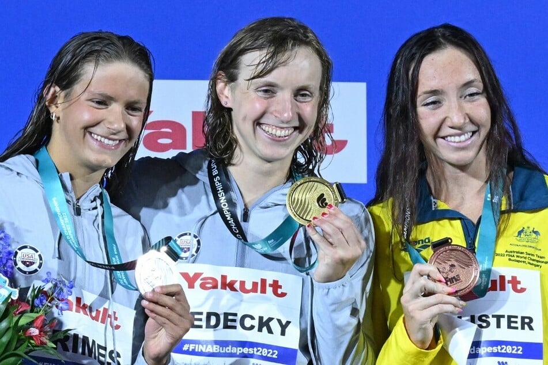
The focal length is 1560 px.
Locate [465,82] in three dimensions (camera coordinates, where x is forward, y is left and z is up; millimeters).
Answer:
(5207, -640, 333)

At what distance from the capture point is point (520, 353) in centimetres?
507

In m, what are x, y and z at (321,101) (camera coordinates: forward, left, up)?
(5.52, -0.17, 0.29)

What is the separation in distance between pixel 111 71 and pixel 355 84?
3.96 feet

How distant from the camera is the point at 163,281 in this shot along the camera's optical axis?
16.1 ft

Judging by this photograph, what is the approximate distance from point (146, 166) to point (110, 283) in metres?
0.53

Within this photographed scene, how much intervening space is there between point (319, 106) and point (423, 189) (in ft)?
1.54

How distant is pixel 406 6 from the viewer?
20.6ft

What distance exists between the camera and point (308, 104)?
5395mm

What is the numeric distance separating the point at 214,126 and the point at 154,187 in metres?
0.30

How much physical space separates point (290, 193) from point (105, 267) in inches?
26.6

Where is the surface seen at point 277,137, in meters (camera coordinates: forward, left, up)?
(5.35, -0.01, 0.15)

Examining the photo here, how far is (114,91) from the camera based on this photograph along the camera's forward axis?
5273mm

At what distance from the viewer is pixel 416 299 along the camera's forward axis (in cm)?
483

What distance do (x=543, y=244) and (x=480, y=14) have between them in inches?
56.3

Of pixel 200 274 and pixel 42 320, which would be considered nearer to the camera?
pixel 42 320

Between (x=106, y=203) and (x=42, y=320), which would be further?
(x=106, y=203)

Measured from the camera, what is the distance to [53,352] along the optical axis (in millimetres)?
4352

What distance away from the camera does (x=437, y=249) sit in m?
5.00

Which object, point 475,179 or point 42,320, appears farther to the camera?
point 475,179

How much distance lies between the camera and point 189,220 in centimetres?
542
